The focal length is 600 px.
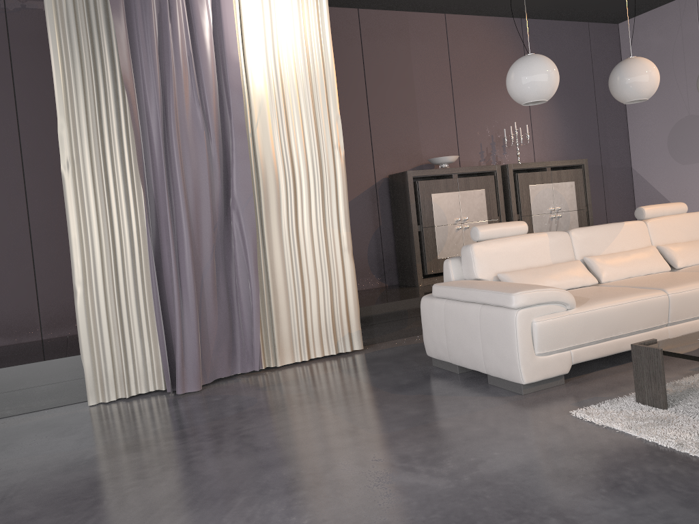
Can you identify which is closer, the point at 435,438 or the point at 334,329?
the point at 435,438

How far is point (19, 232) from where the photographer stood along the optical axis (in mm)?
4594

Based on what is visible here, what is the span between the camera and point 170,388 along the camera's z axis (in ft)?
12.5

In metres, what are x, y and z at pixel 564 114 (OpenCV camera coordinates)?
(2.45, -1.34, 6.89)

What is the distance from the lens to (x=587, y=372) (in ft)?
11.0

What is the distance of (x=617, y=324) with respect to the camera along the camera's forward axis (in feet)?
10.8

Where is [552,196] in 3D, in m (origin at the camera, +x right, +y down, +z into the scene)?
(2.10, -0.36, 6.25)

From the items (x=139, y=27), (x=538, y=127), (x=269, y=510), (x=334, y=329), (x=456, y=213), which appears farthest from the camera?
(x=538, y=127)

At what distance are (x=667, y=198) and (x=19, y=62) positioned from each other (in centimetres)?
663

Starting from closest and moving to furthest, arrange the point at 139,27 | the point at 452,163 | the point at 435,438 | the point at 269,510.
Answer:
the point at 269,510, the point at 435,438, the point at 139,27, the point at 452,163

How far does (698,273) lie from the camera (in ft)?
12.8

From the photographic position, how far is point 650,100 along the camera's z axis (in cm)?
698

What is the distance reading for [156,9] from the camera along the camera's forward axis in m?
3.80

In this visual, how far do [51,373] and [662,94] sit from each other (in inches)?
262

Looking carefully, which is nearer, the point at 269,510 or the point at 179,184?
the point at 269,510

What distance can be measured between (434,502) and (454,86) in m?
4.95

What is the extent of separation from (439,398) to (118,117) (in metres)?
2.59

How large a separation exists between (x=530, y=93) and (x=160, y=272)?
250 centimetres

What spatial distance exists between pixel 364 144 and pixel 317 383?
2.79m

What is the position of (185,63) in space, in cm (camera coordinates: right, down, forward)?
(-104, -108, 385)

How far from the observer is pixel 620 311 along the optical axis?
3284 mm

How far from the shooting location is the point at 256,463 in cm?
253

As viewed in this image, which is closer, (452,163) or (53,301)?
(53,301)
